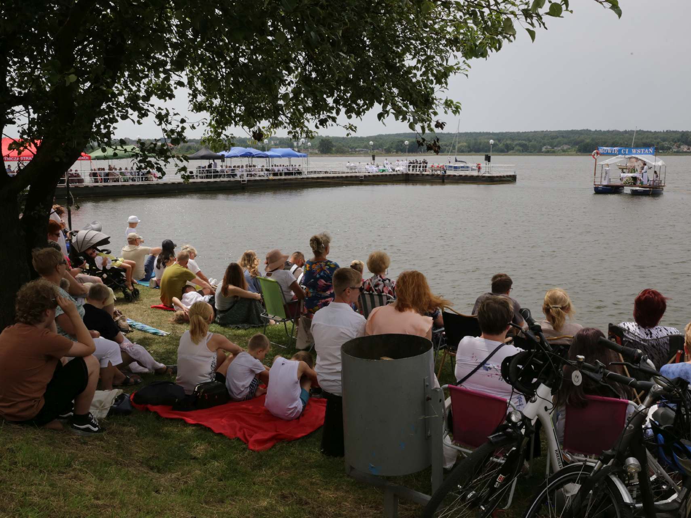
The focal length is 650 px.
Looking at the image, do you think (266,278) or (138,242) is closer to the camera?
(266,278)

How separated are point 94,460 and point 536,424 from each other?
108 inches

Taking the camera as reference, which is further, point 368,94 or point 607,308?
point 607,308

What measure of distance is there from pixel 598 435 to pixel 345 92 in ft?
14.5

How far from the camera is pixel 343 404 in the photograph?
12.0 ft

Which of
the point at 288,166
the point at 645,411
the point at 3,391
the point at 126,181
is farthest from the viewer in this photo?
the point at 288,166

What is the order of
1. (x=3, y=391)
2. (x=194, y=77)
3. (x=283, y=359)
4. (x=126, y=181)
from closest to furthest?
(x=3, y=391)
(x=283, y=359)
(x=194, y=77)
(x=126, y=181)

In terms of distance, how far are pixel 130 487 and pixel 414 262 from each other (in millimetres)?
16946

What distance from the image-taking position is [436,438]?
11.6ft

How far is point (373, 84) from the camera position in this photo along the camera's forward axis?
6.08 m

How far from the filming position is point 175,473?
4.35 meters

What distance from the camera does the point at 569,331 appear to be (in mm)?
5660

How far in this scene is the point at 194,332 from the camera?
5803 mm

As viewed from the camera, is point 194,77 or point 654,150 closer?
point 194,77

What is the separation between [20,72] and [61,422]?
438 centimetres

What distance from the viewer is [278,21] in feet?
17.7

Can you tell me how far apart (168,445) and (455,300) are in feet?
34.2

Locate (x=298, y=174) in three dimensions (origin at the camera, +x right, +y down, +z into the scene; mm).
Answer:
(-4151, -7559, 57671)

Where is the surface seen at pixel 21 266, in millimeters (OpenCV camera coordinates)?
(-3186, 70, 6346)

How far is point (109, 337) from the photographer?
631cm

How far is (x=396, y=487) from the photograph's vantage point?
3698 mm

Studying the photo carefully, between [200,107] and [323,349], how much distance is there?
5156 millimetres

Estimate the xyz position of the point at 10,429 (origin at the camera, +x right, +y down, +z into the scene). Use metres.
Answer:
(-2.20, 1.12, 4.23)
